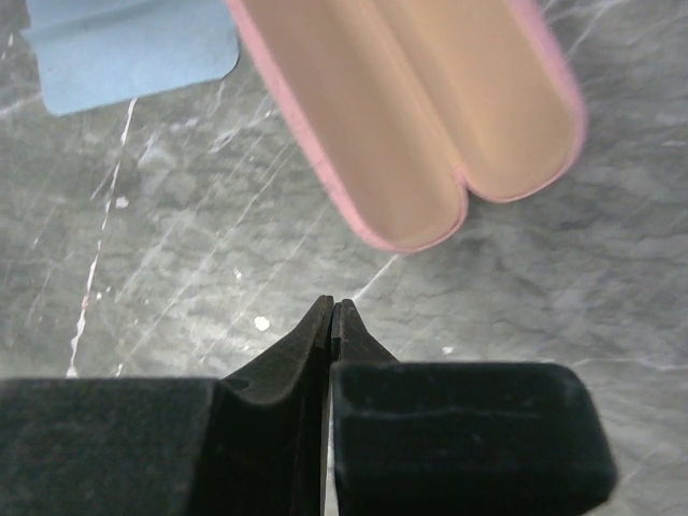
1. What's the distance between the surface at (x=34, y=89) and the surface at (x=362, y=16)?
The straight-line distance between the surface at (x=34, y=89) and the surface at (x=362, y=16) is 211 millimeters.
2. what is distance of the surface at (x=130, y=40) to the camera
The estimated depth of the surface at (x=130, y=40) from the camera is 237 millimeters.
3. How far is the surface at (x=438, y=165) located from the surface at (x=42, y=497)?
The surface at (x=438, y=165) and the surface at (x=42, y=497) sit about 180 millimeters from each other.
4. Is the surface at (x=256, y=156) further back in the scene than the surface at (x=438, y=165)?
yep
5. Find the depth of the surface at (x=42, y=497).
In camera coordinates, the surface at (x=42, y=497) has a depth of 32 millimeters.
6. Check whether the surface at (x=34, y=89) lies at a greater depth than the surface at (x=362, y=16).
yep
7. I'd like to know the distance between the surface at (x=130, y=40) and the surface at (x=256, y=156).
The vector from the surface at (x=130, y=40) to the surface at (x=256, y=156) has a length of 104 millimeters.
